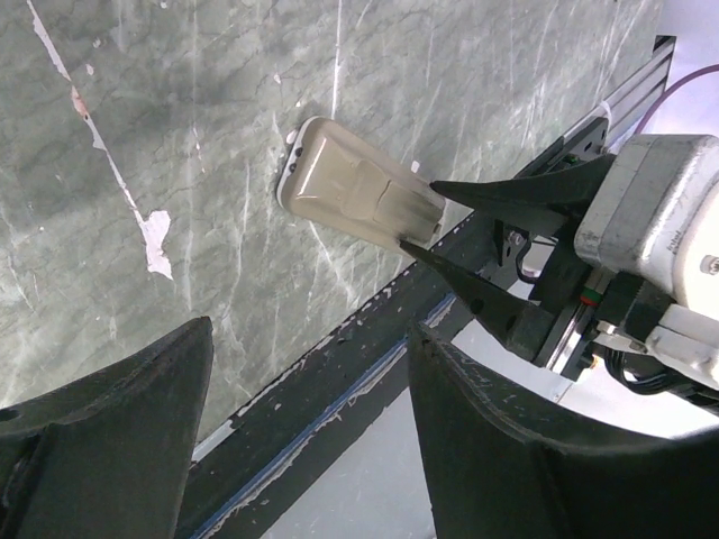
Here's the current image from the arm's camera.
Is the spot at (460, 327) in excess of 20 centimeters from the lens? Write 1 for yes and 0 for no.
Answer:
1
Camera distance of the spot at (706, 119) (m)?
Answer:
~0.629 meters
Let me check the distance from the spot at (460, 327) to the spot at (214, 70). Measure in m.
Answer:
~0.324 meters
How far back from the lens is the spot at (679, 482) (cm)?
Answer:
~4.1 centimeters
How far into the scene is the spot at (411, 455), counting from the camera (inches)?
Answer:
~19.0 inches
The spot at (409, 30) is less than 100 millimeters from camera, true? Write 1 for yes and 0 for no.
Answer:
0
